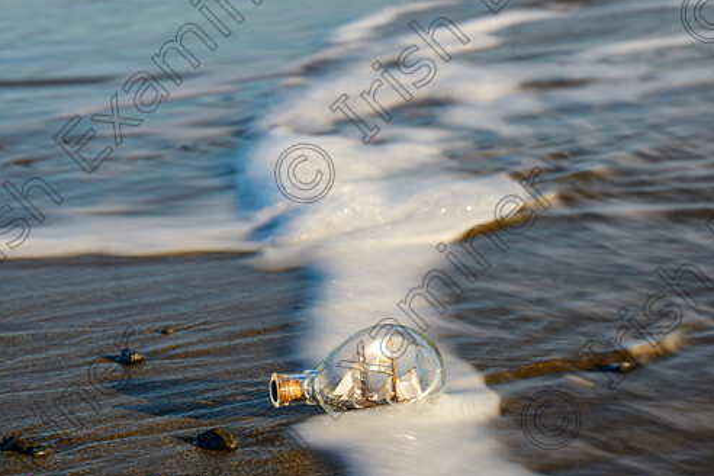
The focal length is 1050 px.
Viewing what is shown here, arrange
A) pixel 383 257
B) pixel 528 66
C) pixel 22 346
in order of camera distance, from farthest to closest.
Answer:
1. pixel 528 66
2. pixel 383 257
3. pixel 22 346

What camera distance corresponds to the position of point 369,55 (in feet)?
24.3

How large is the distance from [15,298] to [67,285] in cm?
22

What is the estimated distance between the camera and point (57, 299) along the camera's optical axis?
13.4 ft

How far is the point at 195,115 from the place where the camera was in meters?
6.38

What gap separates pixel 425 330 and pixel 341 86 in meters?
3.33

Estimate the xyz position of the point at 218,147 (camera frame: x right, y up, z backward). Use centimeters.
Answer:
(-78, 51, -586)

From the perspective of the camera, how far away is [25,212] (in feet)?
16.3

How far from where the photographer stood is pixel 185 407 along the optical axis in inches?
128

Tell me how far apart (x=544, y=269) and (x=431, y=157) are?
154 centimetres

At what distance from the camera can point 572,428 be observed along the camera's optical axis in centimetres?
308

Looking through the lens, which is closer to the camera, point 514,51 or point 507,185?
point 507,185

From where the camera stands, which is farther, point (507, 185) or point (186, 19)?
point (186, 19)

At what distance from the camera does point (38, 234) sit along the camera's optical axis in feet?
15.5

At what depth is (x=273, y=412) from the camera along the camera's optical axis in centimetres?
321

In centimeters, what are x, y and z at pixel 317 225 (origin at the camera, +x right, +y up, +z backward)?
(-18, 6, -474)

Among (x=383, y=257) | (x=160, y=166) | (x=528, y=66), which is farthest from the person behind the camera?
(x=528, y=66)

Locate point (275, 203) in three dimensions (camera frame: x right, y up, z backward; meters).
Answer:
(-0.39, 0.16, -4.99)

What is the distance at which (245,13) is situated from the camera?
28.8ft

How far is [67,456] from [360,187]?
245 centimetres

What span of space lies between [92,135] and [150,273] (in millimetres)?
1955

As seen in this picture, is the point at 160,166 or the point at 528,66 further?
the point at 528,66

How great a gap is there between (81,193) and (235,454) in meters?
2.62
